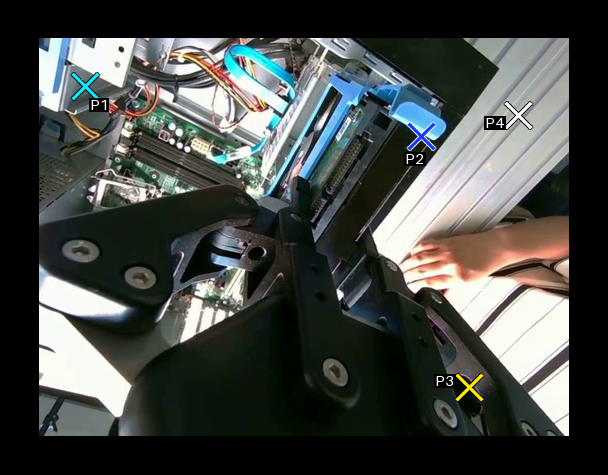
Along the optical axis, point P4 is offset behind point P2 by 28 cm.
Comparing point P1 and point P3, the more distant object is point P1.
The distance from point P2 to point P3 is 9 cm.
